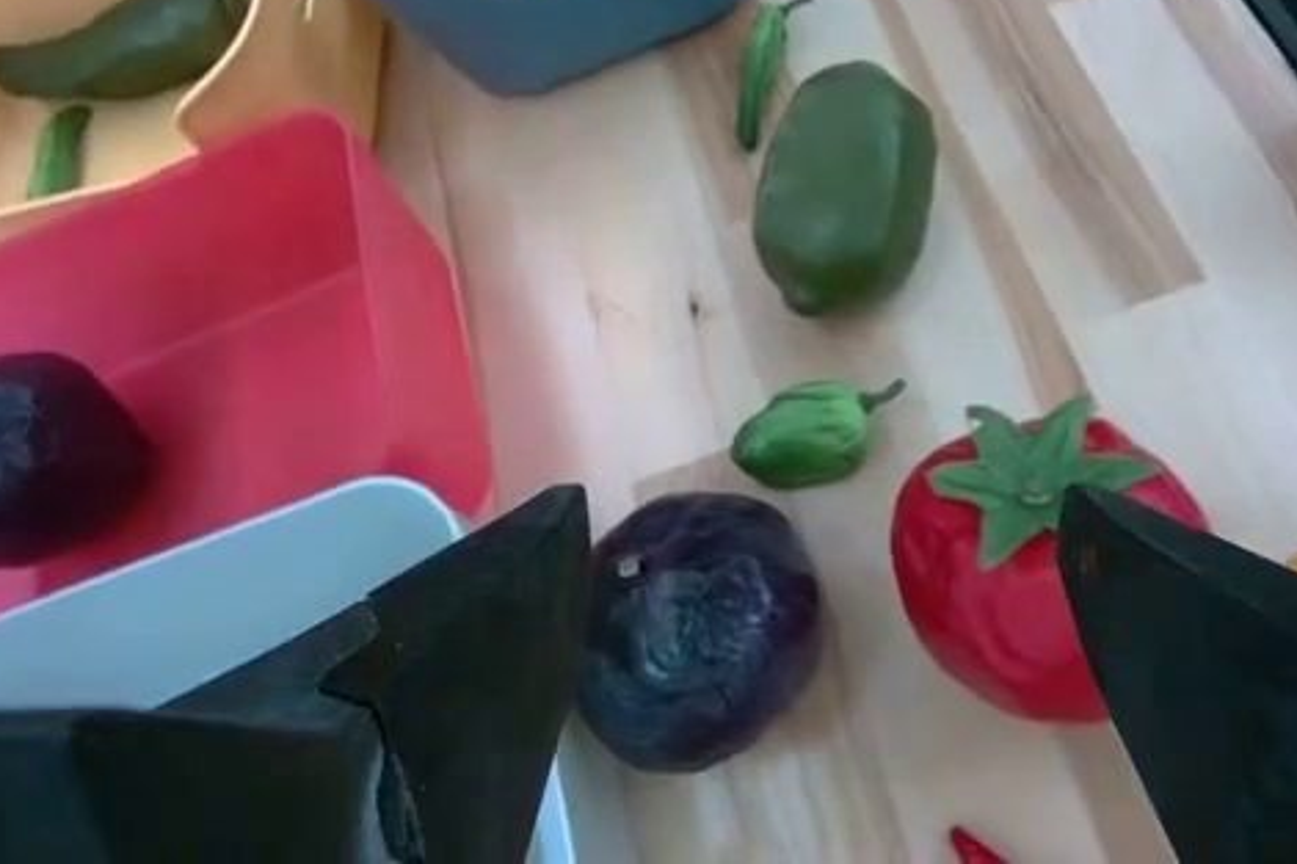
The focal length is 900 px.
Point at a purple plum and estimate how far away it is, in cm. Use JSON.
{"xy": [702, 622], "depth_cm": 19.2}
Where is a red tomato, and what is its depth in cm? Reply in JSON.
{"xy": [1038, 594], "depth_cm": 17.5}
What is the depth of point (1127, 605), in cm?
9.0
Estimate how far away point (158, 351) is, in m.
0.324
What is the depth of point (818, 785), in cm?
22.7
